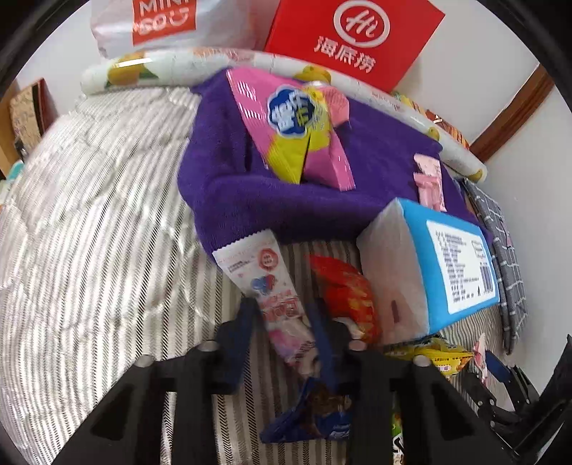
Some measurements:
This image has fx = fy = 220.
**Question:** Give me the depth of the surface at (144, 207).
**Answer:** 13.3 centimetres

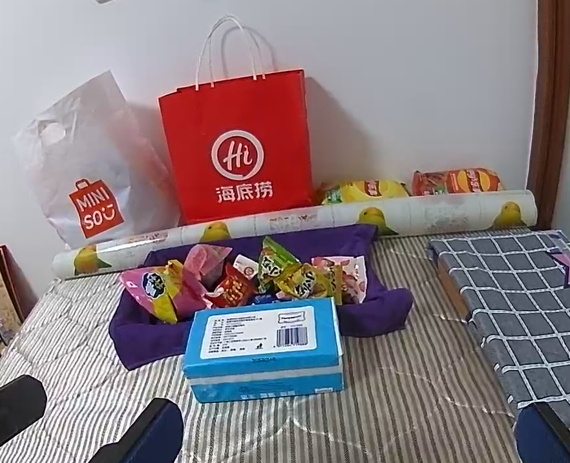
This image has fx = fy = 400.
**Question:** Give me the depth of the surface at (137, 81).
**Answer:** 67.8 centimetres

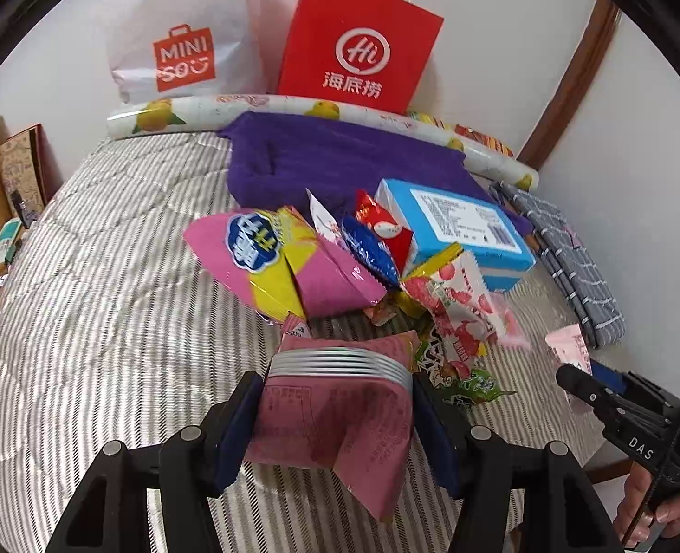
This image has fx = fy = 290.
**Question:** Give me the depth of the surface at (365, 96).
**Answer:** 40.8 centimetres

